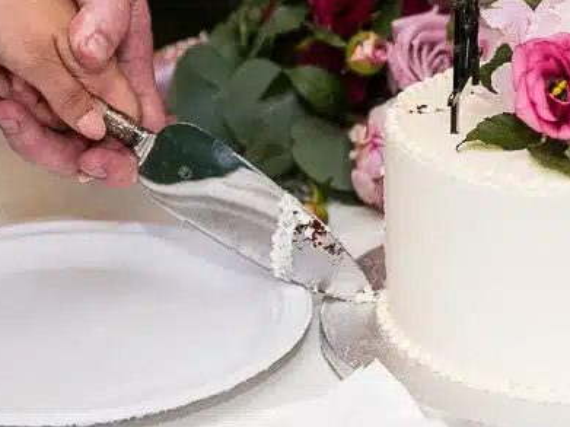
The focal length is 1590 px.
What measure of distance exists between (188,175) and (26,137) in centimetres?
19

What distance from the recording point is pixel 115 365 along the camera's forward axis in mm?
1111

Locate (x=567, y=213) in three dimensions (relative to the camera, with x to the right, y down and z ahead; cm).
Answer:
(17, 0, 97)

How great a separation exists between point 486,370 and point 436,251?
86mm

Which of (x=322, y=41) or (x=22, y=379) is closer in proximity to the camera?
(x=22, y=379)

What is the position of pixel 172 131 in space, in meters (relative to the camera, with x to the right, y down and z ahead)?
(-0.09, -0.06, 1.27)

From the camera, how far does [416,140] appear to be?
107cm

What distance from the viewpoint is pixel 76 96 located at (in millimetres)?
1296

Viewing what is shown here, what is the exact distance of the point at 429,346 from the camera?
42.7 inches

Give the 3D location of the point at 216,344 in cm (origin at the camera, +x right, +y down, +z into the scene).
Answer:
(-5, 9, 113)

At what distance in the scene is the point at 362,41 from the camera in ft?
4.46

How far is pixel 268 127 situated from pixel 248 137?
0.02 meters

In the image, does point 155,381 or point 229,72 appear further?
point 229,72

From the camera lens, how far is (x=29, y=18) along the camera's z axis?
1.28 meters

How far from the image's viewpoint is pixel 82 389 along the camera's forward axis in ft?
3.52

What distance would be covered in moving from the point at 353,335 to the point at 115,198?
1.42ft

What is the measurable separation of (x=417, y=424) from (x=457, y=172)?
0.53 feet

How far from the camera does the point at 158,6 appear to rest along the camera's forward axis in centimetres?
302

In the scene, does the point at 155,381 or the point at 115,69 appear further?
the point at 115,69

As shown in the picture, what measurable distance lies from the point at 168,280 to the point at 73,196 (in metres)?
0.28

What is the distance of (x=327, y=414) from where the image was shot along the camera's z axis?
1.02 meters
